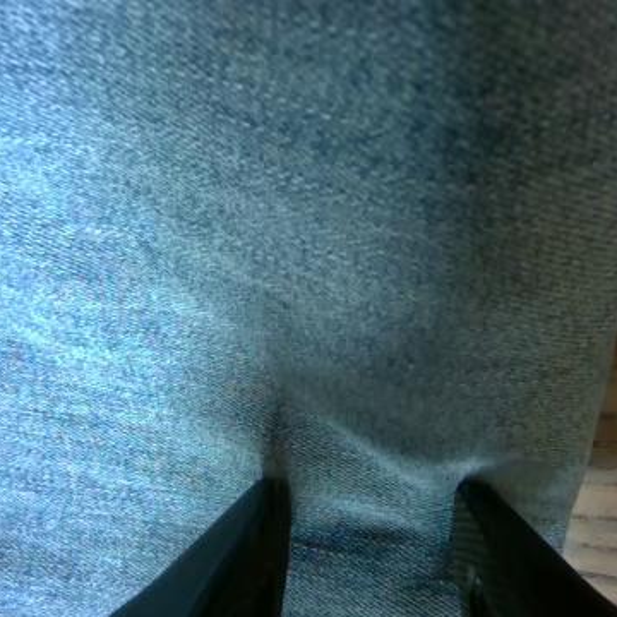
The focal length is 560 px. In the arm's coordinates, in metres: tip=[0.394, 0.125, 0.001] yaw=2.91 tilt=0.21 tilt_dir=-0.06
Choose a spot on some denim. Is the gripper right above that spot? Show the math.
Denim: pixel (230, 230)
Going straight down, the gripper lands at: (370, 501)
Error right in the picture: about -0.021 m
Error up in the picture: about 0.047 m
Picture right, in the arm's axes = (cos(yaw), sin(yaw)) = (cos(2.91), sin(2.91)) = (-0.973, 0.230)
Picture up, in the arm's axes = (-sin(yaw), cos(yaw)) = (-0.230, -0.973)
Move = error right * picture right + error up * picture up = -0.021 * (-0.973, 0.230) + 0.047 * (-0.230, -0.973) = (0.010, -0.051) m
New position = tip + move = (0.394, 0.125) + (0.010, -0.051) = (0.404, 0.074) m
Distance to move = sqrt(0.010^2 + (-0.051)^2) = 0.052 m
Lined up (within 0.02 m)? 0.052 >= 0.02, so no
